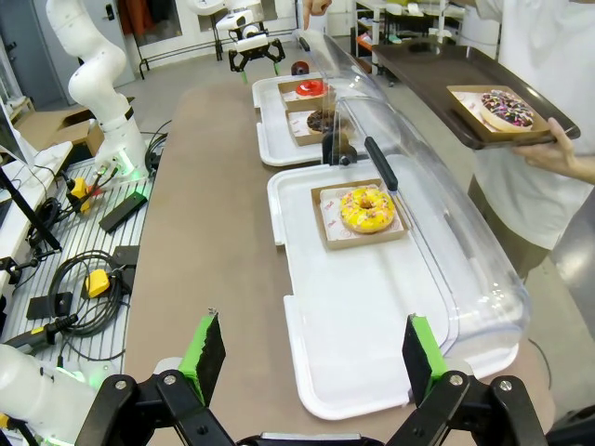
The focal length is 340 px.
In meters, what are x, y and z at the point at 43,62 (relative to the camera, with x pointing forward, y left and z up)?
(2.843, 3.064, 2.017)

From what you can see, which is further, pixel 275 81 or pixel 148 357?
pixel 275 81

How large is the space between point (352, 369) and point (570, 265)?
1.791 meters

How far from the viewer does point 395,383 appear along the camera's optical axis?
0.388 m

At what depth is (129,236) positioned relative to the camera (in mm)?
808

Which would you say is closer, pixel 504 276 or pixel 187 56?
pixel 504 276

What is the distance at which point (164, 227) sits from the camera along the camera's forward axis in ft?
2.015

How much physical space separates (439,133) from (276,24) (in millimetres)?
2547

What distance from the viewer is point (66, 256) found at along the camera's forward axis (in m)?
0.779

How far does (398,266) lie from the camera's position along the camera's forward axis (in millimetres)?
507

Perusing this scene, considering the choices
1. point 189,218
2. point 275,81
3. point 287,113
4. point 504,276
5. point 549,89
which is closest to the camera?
point 504,276

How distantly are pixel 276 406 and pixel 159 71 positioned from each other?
4212mm

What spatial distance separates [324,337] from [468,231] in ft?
0.760

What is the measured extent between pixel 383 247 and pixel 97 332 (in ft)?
2.020

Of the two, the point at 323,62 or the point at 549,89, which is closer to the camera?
the point at 549,89

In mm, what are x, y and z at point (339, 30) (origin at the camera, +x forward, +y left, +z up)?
(3632, -508, 2464)

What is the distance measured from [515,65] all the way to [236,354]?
0.696 metres

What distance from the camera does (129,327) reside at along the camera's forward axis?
0.474 meters

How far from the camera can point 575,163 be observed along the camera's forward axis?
14.66 inches

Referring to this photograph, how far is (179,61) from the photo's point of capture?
3.682m

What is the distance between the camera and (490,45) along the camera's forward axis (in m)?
2.458

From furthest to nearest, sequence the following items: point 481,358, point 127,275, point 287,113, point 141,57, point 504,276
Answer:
point 141,57
point 287,113
point 127,275
point 481,358
point 504,276

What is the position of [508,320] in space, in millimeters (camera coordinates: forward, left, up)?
(278, -205, -87)
